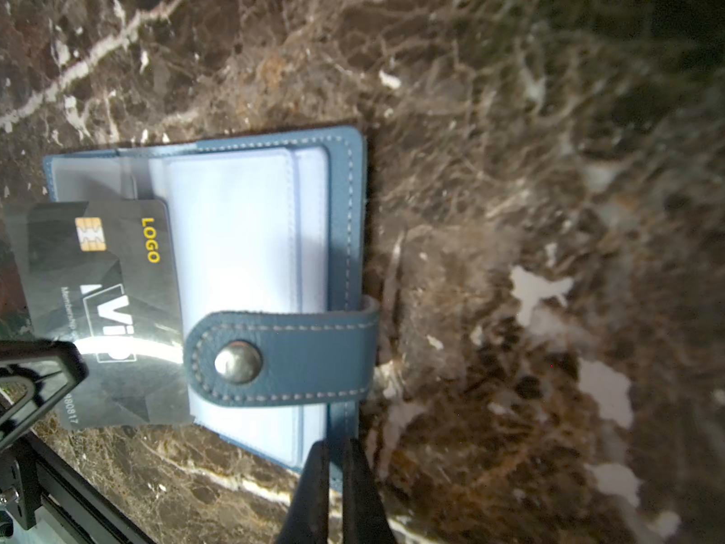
(1) depth of the spot at 207,101
Solution: Looks like 9.8 centimetres.
(2) Does the spot at 434,167 fall at a range of less than 4.3 centimetres from the camera? True or false?
Solution: False
(3) For this image, determine the depth of the spot at 660,261.
Solution: Estimated at 6.5 centimetres.
(4) Quick one: depth of the spot at 453,129?
Solution: 7.4 centimetres from the camera.
(5) Tell me the distance from the camera to the spot at 546,330.
Solution: About 7.3 centimetres from the camera.
(6) Please tell me the depth of the spot at 268,138 as seen from the camera.
Solution: 8.4 centimetres, roughly.
(7) Guess how far the spot at 663,381 is from the lens.
Solution: The depth is 6.7 centimetres.
